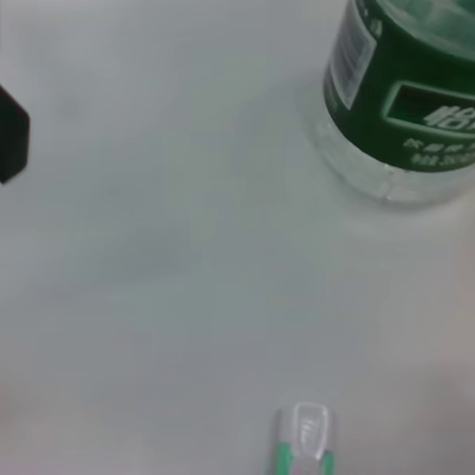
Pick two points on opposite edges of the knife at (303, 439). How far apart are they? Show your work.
Actual size ≈ 1.5 cm
Edges: (275, 439), (331, 439)
Apparent size = 331 - 275 = 56 px
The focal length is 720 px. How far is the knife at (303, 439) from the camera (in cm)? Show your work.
Distance from the camera = focal length * actual size / apparent size = 720 * 1.5 / 56 = 19.3 cm
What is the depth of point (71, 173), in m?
0.244
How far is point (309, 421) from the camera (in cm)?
20.1
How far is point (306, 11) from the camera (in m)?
0.279
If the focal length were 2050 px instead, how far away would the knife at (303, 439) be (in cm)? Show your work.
Distance from the camera = focal length * actual size / apparent size = 2050 * 1.5 / 56 = 54.9 cm
